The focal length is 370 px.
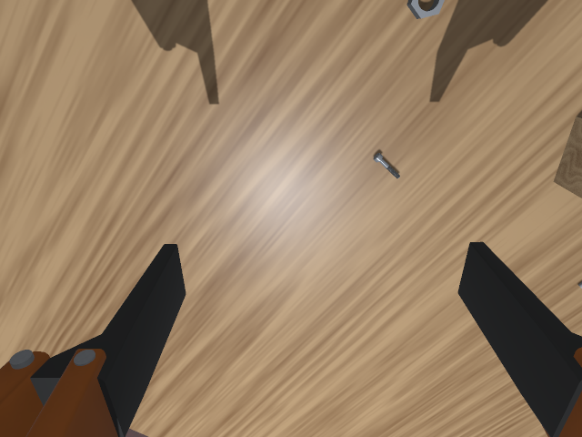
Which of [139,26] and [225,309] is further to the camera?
[225,309]

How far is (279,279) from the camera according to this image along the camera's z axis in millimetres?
284

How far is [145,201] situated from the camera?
0.255 m

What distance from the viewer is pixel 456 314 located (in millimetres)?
298

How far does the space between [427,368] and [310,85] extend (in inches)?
10.32

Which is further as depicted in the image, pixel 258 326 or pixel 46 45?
pixel 258 326

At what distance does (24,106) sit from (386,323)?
11.74 inches

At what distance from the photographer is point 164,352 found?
32.1cm

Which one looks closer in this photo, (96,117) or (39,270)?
(96,117)

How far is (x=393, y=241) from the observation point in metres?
0.268

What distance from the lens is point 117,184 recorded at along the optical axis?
249 mm

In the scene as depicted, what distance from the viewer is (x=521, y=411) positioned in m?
0.352

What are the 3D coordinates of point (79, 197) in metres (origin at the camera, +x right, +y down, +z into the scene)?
(-0.146, -0.015, 0.254)

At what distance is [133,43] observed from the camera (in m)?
0.210

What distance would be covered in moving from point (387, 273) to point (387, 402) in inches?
5.90

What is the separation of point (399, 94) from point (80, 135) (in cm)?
20.1

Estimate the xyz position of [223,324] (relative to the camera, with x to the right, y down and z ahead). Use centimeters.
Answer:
(-5.6, 8.8, 30.5)
